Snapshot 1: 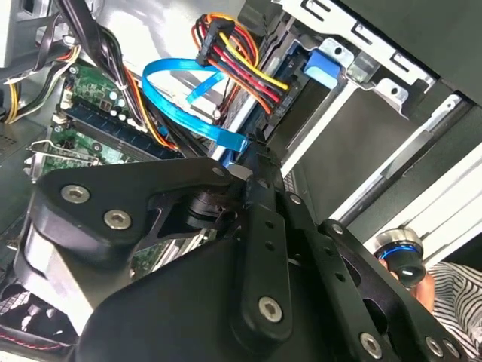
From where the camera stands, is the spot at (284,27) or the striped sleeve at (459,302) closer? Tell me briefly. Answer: The spot at (284,27) is nearer the lens.
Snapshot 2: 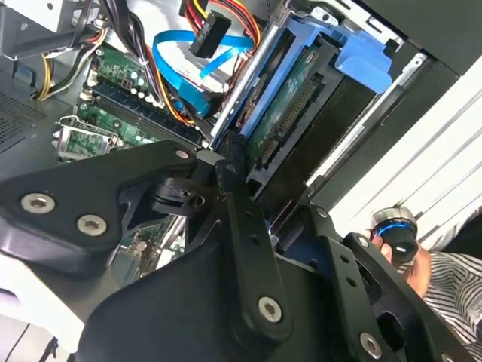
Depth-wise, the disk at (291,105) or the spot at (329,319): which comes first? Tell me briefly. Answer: Going with the spot at (329,319).
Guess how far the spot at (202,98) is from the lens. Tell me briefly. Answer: Estimated at 162 mm.
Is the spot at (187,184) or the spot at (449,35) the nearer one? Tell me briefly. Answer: The spot at (187,184), I think.
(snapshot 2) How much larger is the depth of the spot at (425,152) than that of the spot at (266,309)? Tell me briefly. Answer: 322 mm, approximately.
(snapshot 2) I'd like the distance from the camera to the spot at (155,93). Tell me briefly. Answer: That's 303 mm.
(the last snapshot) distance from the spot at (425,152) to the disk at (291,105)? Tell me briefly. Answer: Best guess: 351 mm.
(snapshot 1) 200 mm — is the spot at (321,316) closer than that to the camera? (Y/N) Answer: Y
